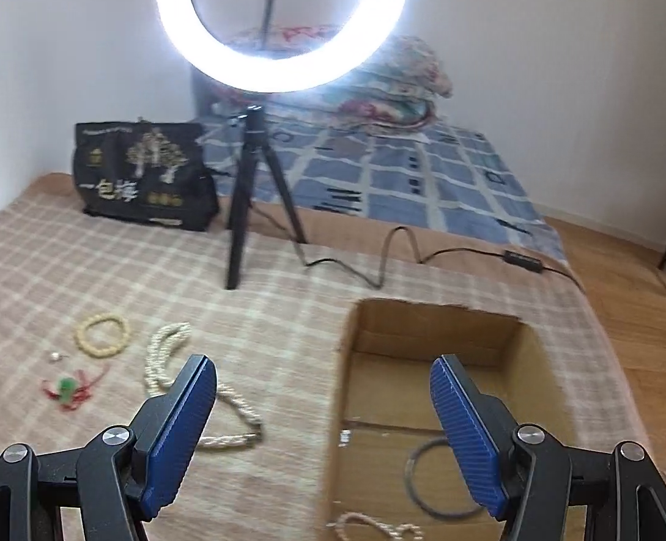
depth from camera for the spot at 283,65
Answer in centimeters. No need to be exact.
Maybe 32 cm.
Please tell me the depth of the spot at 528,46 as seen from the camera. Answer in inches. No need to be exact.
Roughly 46 in.
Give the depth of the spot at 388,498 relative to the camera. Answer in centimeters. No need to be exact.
Roughly 23 cm from the viewpoint.
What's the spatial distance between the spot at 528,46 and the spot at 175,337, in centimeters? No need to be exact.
159 cm
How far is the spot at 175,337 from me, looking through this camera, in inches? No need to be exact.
Roughly 13 in.
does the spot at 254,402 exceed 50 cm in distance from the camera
No.
